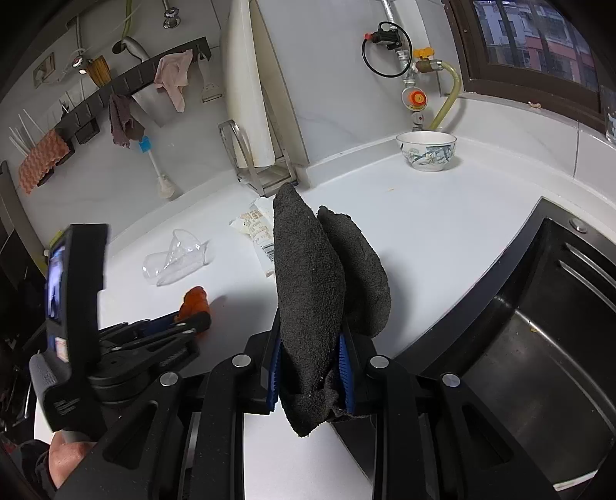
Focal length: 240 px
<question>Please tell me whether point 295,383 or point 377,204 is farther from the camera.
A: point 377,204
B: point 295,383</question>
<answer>A</answer>
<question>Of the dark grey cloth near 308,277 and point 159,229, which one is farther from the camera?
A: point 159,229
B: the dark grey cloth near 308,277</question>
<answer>A</answer>
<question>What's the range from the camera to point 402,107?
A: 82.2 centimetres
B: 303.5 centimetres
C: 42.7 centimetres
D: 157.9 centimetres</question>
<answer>C</answer>
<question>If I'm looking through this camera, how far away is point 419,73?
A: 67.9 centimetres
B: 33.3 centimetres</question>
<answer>B</answer>
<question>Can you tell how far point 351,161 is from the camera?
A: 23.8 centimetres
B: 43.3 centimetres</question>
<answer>B</answer>
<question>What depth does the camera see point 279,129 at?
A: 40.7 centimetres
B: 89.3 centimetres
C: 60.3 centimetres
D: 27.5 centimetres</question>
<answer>A</answer>
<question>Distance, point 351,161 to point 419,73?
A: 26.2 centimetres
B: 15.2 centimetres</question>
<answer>A</answer>
